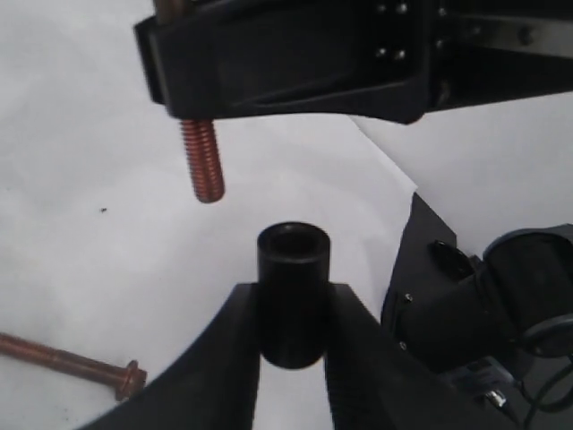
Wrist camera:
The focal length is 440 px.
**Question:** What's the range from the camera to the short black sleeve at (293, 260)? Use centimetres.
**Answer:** Roughly 9.6 centimetres.

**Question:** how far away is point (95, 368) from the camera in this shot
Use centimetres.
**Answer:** Approximately 21.6 centimetres.

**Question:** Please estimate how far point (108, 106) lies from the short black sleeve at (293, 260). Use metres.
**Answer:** About 0.284 metres apart.

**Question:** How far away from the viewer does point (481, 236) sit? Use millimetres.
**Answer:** I'd estimate 654 millimetres.

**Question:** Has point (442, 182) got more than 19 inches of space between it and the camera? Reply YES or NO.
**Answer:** YES

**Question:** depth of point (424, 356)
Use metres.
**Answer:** It's 0.383 metres away.

